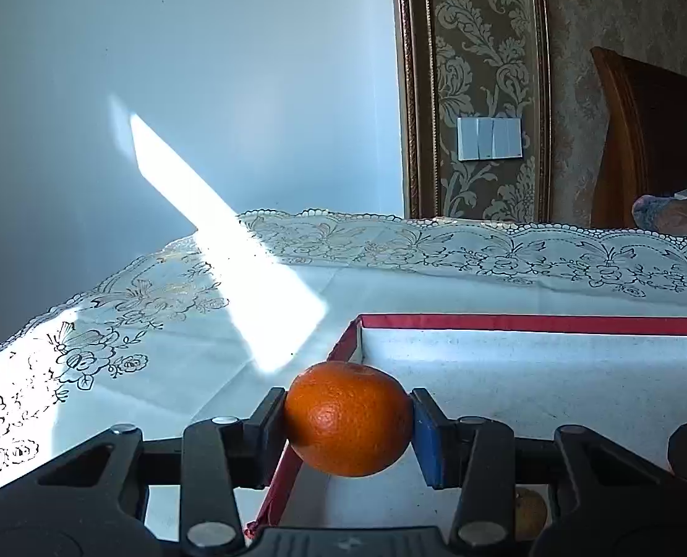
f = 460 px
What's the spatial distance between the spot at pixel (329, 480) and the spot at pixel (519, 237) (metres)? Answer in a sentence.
It comes to 0.442 meters.
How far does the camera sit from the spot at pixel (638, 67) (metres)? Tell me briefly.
1.049 meters from the camera.
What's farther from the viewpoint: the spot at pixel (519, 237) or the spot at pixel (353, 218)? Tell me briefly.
Looks like the spot at pixel (353, 218).
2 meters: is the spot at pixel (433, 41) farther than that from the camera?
no
